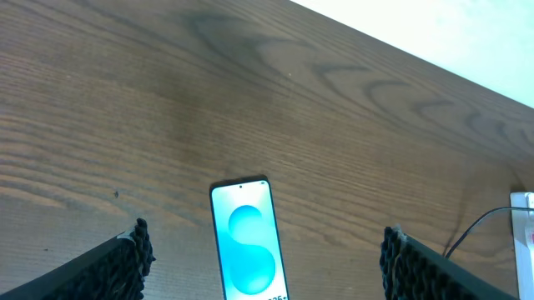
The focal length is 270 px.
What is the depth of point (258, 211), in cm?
32.7
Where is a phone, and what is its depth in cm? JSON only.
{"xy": [251, 262], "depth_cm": 31.3}
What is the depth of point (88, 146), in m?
0.285
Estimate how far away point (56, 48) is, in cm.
29.2
